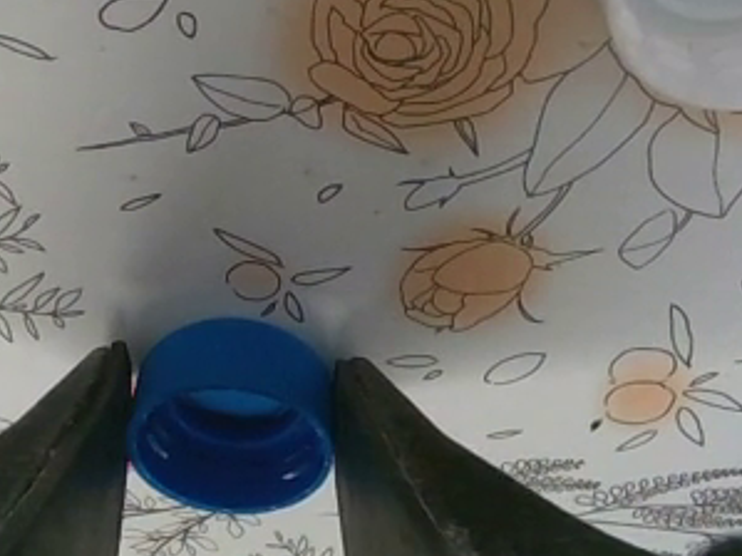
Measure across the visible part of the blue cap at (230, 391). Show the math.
Actual size ≈ 3.0 cm
Edge pixels: (230, 318), (230, 512)
Apparent size = 512 - 318 = 194 px
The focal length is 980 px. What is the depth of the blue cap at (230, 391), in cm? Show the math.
Distance = focal length · actual size / apparent size = 980 · 3.0 / 194 = 15.2 cm
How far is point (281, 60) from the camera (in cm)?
11.6
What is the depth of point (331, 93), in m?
0.119
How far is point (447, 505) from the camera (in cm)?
8.7
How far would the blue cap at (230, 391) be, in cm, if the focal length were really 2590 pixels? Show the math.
Distance = focal length · actual size / apparent size = 2590 · 3.0 / 194 = 40.1 cm
